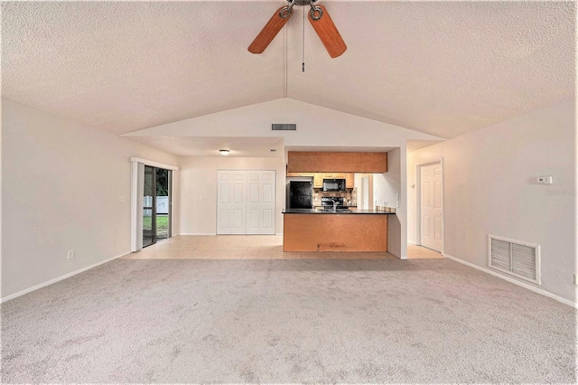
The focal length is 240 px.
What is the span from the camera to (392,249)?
485cm

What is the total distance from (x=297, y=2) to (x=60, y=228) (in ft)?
13.3

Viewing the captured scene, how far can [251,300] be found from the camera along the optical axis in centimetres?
267

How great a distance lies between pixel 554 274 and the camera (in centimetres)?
276

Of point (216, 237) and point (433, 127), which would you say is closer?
point (433, 127)

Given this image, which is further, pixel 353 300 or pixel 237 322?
pixel 353 300

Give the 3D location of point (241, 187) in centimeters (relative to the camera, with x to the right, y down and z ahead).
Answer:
(-141, -15, 710)

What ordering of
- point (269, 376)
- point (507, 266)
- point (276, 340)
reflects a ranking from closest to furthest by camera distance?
point (269, 376), point (276, 340), point (507, 266)

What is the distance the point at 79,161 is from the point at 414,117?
208 inches

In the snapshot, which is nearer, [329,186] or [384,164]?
[384,164]

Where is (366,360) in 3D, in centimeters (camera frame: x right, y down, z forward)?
(55, 120, 171)

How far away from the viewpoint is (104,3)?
1822mm

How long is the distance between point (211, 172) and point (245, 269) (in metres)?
4.09

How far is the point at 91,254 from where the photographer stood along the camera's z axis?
3883mm

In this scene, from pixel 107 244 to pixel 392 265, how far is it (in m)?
4.99

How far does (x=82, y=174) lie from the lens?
3697 mm

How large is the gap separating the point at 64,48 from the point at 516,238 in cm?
554

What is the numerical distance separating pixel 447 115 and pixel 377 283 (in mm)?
2670

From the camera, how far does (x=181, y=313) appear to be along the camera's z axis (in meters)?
2.38

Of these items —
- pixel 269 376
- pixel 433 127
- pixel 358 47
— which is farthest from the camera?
pixel 433 127

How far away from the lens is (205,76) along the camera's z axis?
3.09 metres

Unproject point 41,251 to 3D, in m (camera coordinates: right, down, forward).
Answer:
(-3.17, 0.76, 3.06)

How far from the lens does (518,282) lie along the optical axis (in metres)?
3.17
